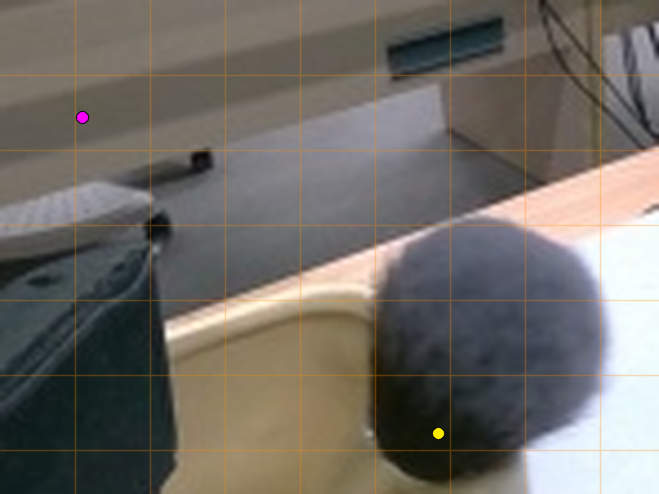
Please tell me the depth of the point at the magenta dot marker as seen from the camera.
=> It's roughly 1.41 m from the lens.
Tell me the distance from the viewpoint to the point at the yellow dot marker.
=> The camera is 0.13 m from the point at the yellow dot marker.
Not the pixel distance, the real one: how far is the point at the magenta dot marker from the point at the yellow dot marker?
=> approx 1.34 m
